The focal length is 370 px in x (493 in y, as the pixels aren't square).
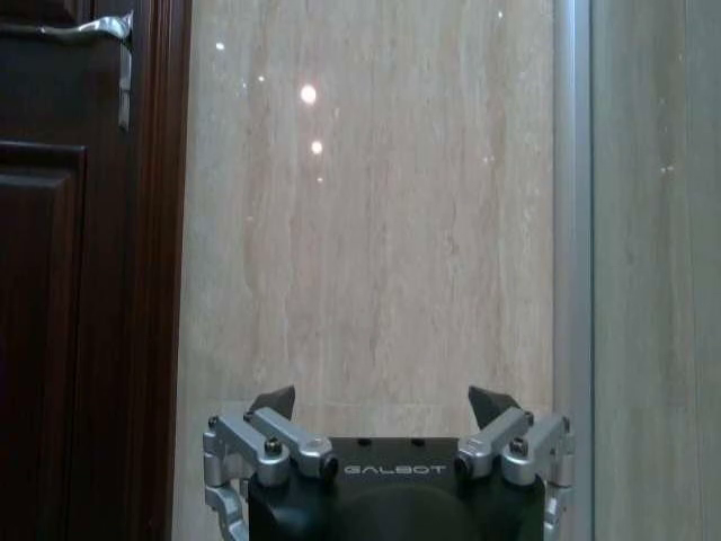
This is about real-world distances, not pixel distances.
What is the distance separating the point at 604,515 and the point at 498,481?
49.8 centimetres

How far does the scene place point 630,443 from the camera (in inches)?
20.08

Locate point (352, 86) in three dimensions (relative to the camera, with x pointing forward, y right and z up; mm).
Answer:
(501, -18, 196)

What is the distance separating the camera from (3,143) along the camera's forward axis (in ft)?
1.808

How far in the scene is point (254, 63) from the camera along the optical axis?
1.609ft

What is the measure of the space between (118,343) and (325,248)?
1.131ft

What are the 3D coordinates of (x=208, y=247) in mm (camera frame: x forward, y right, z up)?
(475, -203, 29)

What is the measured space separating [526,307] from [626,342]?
15.2cm

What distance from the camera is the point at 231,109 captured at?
0.485 meters

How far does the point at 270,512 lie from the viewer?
0.387ft

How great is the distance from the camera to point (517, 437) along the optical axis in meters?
0.141

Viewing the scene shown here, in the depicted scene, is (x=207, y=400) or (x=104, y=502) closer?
(x=207, y=400)

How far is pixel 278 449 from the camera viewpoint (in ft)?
0.428

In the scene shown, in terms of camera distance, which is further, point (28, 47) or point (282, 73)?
point (28, 47)

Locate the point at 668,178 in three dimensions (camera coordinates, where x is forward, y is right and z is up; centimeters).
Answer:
(53.6, 44.6, 10.8)

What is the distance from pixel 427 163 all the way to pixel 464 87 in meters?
0.100

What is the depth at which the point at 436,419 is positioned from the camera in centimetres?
48.8

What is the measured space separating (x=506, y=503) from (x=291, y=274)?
0.394 metres

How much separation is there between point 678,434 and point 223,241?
0.660m

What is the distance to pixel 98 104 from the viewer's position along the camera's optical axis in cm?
56.4

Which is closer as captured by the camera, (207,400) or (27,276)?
(207,400)
